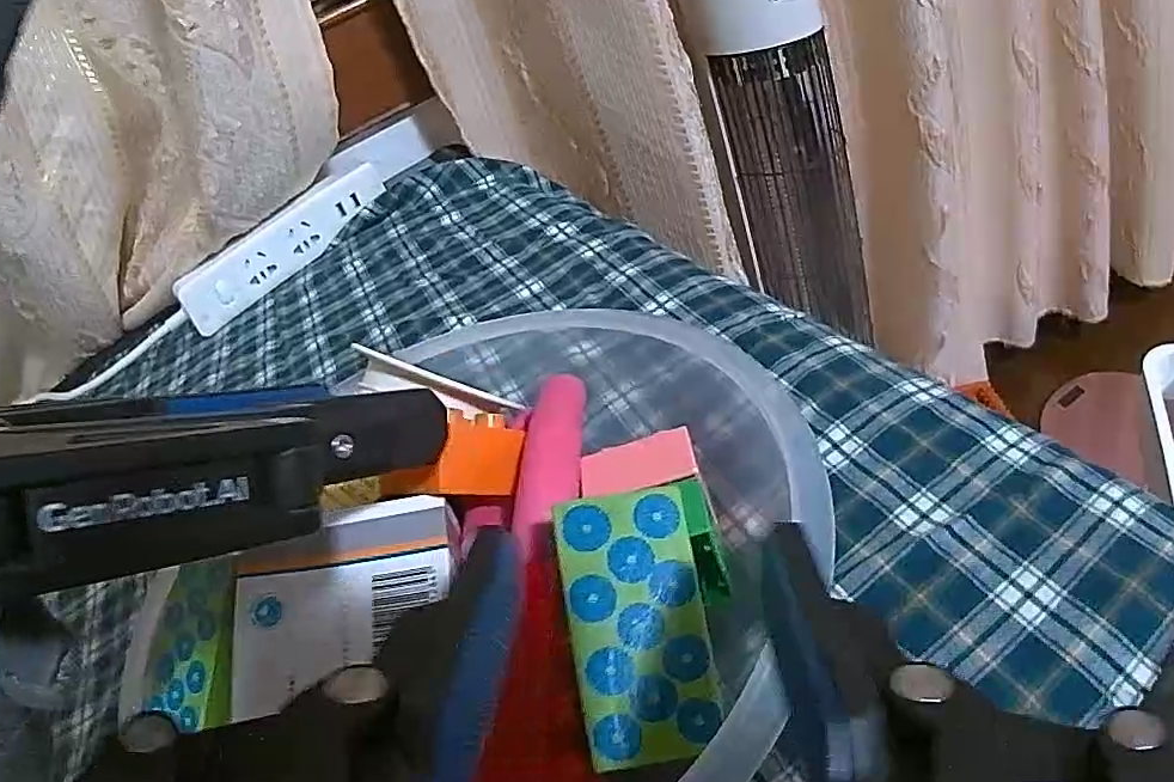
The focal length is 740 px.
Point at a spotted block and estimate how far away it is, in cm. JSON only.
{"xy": [635, 624], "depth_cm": 14.6}
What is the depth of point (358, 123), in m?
0.60
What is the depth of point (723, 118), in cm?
59.7
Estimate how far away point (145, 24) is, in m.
0.45
